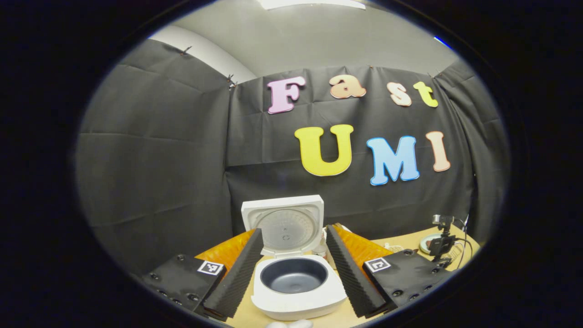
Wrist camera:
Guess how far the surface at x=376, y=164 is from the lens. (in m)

about 0.760 m

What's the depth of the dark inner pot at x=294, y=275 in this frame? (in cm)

about 40.1 cm

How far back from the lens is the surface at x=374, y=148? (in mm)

about 768 mm

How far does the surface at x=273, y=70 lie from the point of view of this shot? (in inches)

about 92.4 in

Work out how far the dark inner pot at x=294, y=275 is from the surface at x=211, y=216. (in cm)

about 63.4 cm

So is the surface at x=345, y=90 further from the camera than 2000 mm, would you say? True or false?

false

